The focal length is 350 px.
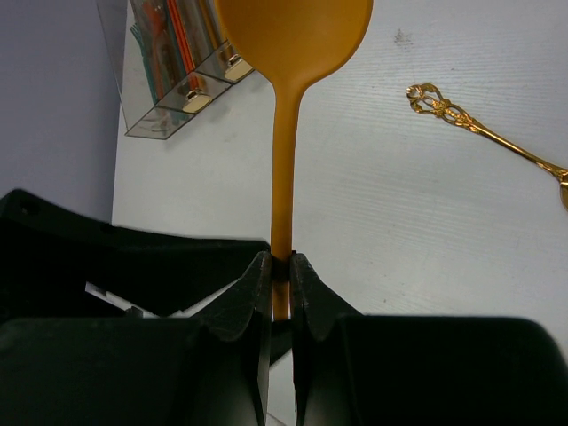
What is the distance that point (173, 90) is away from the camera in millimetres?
412

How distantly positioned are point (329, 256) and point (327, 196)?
0.205 ft

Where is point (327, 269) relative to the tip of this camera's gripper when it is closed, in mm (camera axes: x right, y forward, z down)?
(49, 222, 40)

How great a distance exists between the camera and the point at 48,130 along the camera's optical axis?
563mm

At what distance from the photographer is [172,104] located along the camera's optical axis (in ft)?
1.43

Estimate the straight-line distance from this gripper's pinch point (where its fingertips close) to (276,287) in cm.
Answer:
1.5

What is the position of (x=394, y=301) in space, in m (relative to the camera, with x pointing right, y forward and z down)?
(0.108, 0.330, 0.085)

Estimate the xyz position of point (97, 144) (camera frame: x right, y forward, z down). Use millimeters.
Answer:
(-333, 629, -122)

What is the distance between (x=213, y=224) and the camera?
470 mm

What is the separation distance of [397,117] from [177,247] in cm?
24.4

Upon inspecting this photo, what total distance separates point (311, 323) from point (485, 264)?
0.27 meters

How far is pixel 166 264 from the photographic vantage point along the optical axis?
16.6cm

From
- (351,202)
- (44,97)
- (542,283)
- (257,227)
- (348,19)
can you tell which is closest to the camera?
(348,19)

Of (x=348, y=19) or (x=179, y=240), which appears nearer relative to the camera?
(x=348, y=19)

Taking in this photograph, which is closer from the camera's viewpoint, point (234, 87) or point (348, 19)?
point (348, 19)

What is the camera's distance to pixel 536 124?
26.0 centimetres

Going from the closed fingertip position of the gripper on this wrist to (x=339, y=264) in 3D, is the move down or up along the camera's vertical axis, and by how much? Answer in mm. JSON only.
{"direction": "down", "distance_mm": 33}

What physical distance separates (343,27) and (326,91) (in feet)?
0.90

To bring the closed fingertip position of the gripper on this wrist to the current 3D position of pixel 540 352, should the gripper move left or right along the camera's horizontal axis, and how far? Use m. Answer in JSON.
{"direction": "right", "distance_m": 0.024}

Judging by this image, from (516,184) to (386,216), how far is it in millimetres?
108

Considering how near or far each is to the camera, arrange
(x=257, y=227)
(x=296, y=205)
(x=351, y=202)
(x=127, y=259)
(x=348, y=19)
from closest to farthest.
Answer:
(x=348, y=19) < (x=127, y=259) < (x=351, y=202) < (x=296, y=205) < (x=257, y=227)

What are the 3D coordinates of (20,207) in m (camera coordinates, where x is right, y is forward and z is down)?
(-0.106, 0.141, -0.002)

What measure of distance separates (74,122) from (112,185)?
5.19 inches

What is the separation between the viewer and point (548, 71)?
254mm

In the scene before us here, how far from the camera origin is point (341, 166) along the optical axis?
1.169 feet

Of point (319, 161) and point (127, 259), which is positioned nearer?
point (127, 259)

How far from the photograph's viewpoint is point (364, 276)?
0.35 metres
